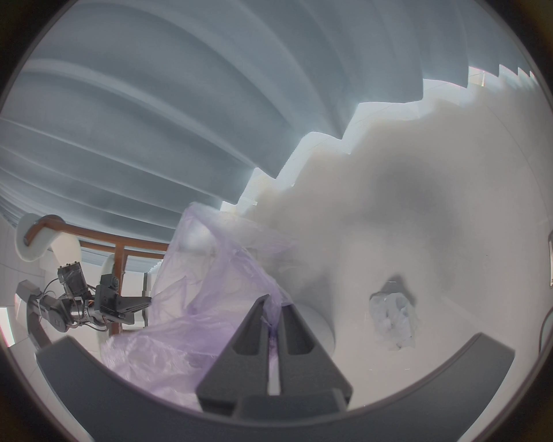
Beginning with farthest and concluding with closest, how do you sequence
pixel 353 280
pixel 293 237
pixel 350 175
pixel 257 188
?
pixel 257 188 > pixel 293 237 > pixel 350 175 > pixel 353 280

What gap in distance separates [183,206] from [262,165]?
14.08 inches

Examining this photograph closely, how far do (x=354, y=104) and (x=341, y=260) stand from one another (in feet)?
1.231

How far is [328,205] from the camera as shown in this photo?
334 mm

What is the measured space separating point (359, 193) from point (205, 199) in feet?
1.778

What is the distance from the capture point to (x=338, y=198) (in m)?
0.320

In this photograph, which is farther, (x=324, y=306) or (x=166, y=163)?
(x=166, y=163)

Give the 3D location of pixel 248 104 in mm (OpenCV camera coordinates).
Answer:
(-59, -260, 278)

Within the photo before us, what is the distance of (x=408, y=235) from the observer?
0.692 feet

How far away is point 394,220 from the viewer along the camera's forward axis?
0.764 ft

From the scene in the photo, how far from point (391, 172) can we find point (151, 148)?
56.3cm

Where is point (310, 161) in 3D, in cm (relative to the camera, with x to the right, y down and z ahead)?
(9.8, -17.0, 39.5)

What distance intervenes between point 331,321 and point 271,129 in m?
0.465

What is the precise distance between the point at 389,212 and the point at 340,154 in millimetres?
188

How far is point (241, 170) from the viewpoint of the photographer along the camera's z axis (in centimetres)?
49.0

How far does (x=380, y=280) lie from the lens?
8.93 inches

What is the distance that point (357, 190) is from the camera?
11.57 inches

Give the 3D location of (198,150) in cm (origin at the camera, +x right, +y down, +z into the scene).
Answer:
(-21.9, -20.4, 37.4)

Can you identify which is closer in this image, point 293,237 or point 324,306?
point 324,306

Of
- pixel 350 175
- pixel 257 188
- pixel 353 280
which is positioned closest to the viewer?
pixel 353 280

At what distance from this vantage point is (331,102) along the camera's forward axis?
0.794ft

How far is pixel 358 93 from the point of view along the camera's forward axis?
263 millimetres
